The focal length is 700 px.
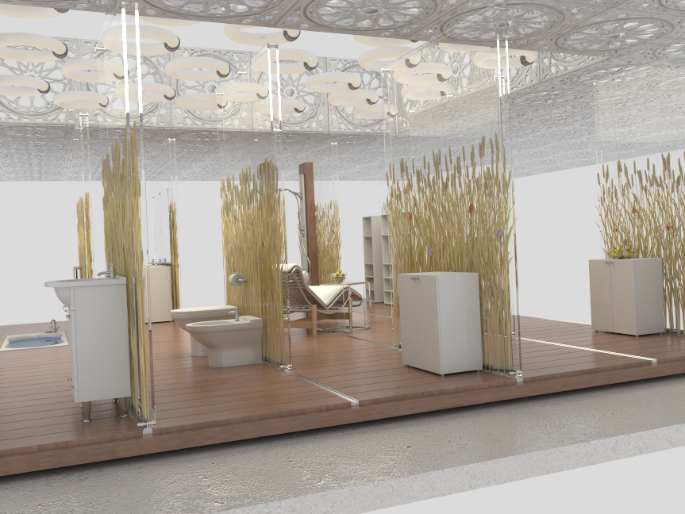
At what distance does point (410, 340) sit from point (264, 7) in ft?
9.08

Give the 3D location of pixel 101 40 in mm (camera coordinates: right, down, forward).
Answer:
(-1717, -1545, 5014)

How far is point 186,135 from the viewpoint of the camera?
10.9 metres

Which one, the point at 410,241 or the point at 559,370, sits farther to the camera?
the point at 410,241

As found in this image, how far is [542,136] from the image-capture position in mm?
12549

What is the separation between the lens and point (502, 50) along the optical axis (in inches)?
193

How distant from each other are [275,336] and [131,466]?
2066mm

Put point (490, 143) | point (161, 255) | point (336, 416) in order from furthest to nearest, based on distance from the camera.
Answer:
point (161, 255)
point (490, 143)
point (336, 416)

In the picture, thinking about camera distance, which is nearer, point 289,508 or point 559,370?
point 289,508

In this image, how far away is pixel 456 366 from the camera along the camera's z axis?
16.7 ft

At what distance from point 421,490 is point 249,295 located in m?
3.25

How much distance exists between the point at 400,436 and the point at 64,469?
1856 millimetres

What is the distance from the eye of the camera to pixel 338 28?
5855 mm

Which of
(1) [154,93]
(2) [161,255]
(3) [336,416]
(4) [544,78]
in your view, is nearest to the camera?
(3) [336,416]

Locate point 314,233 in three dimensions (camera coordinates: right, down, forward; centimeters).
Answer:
(-46, -39, 1170)

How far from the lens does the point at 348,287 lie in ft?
28.1

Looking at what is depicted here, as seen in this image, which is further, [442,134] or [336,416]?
[442,134]

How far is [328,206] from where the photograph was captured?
11180mm

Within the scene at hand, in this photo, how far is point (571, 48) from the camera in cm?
679

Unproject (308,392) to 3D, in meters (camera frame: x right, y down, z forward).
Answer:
(-0.23, 0.90, 4.72)

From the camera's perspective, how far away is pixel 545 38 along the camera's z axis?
21.0ft

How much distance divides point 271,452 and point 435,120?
302cm

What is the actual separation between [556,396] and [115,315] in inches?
120
